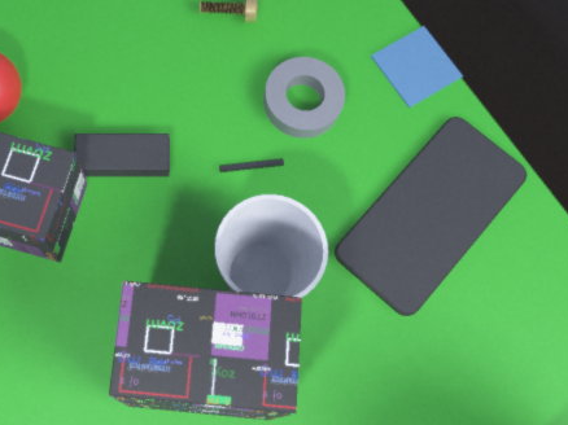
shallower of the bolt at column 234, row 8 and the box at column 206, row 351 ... box
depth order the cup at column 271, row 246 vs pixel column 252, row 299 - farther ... cup at column 271, row 246
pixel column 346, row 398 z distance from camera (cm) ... 61
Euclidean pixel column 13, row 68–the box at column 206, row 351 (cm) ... 30
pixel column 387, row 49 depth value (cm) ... 69
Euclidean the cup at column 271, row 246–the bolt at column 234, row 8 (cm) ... 21
